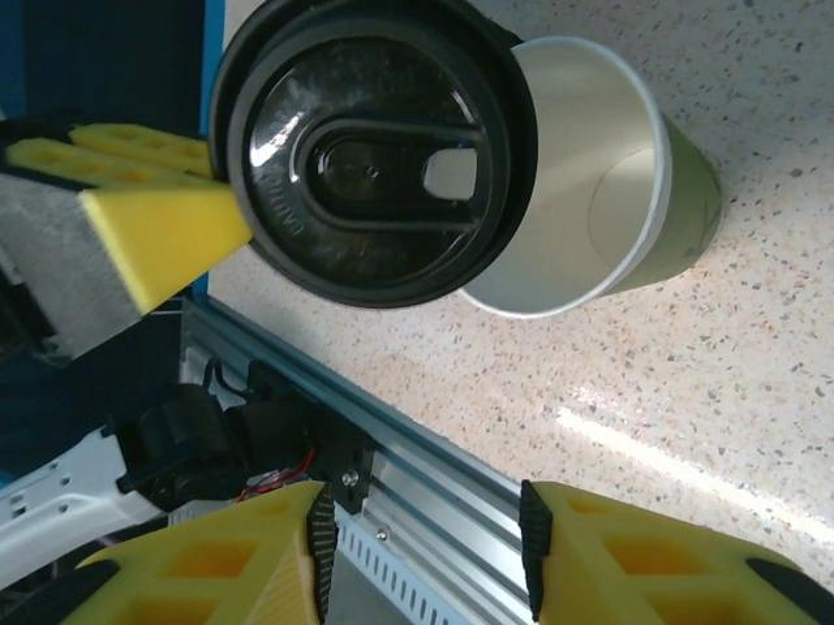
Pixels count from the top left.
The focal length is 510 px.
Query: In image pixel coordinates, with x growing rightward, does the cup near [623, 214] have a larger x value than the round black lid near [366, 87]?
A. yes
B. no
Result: A.
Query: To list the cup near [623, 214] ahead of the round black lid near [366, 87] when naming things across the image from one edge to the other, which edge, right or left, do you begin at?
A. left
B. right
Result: B.
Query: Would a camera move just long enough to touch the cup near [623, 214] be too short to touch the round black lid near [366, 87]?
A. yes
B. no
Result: B.
